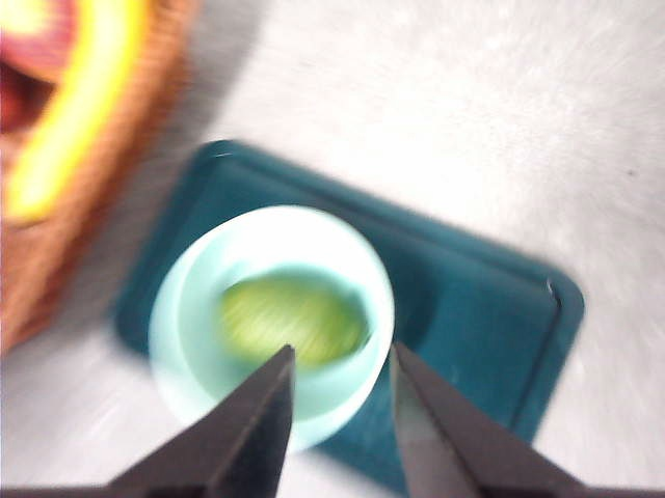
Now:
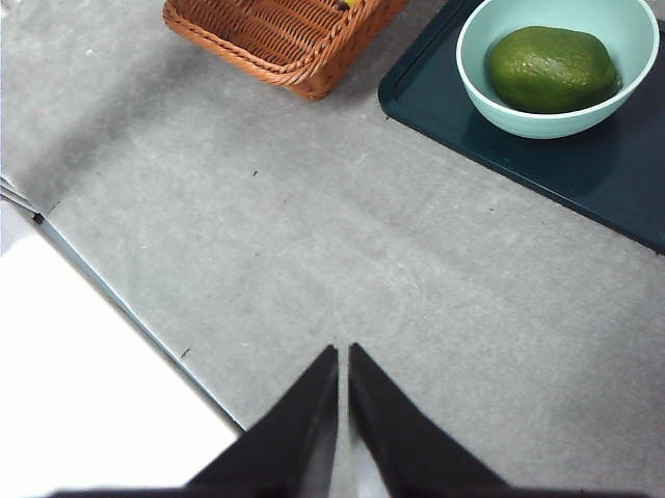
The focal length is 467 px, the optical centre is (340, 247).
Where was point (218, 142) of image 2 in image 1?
out of view
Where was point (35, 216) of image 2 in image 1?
out of view
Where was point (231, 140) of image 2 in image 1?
out of view
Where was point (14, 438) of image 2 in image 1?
out of view
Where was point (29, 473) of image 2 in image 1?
out of view
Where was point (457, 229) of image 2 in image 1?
out of view
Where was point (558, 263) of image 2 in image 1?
out of view
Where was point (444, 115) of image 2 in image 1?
hidden
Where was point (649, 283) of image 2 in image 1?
out of view
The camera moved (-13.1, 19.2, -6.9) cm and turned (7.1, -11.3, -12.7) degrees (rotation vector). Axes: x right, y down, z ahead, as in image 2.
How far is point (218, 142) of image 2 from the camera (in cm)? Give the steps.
Match in image 1: out of view, so can't triangulate
Depth: about 43.3 cm
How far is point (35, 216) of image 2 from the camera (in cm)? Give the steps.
Match in image 1: out of view, so can't triangulate
Depth: about 46.4 cm
